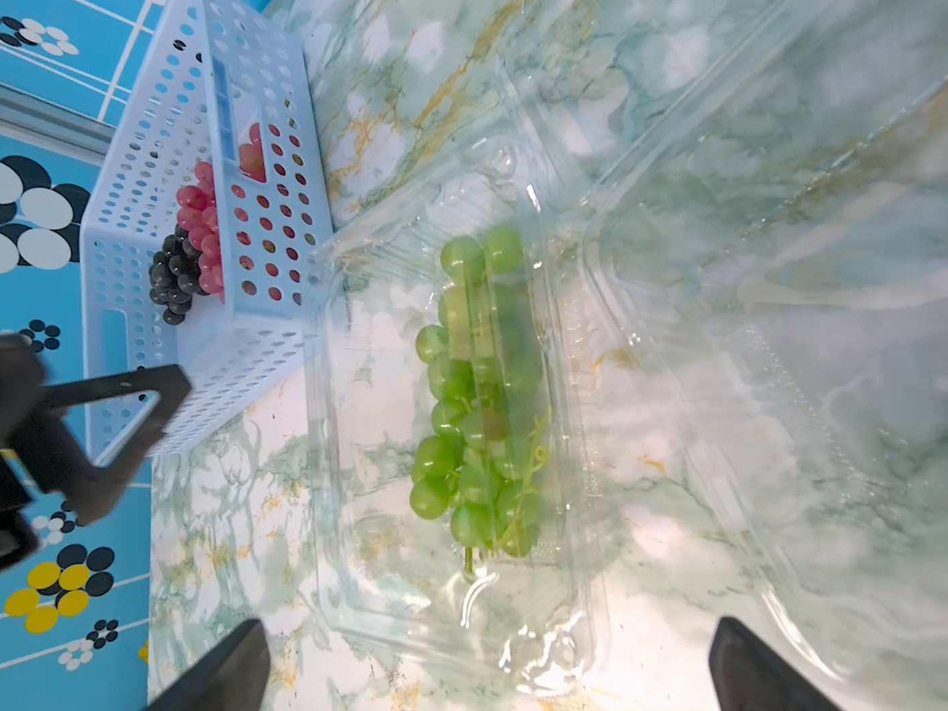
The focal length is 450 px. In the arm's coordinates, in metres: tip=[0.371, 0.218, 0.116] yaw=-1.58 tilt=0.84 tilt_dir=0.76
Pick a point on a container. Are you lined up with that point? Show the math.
Container: pixel (467, 584)
Going straight down, the gripper lands at: (644, 549)
Gap right in the image: about -0.090 m
Gap up in the image: about -0.030 m
Image right, in the arm's axes = (cos(yaw), sin(yaw)) = (cos(-1.58), sin(-1.58)) = (-0.009, -1.000)
Image up, in the arm's axes = (-sin(yaw), cos(yaw)) = (1.000, -0.009)
Move = gap right * image right + gap up * image up = -0.090 * (-0.009, -1.000) + (-0.030) * (1.000, -0.009) = (-0.029, 0.090) m
Target = tip + move = (0.371, 0.218) + (-0.029, 0.090) = (0.342, 0.308) m
Length of the move = sqrt((-0.029)^2 + 0.090^2) = 0.095 m
Lined up (within 0.02 m)? 0.095 >= 0.02, so no
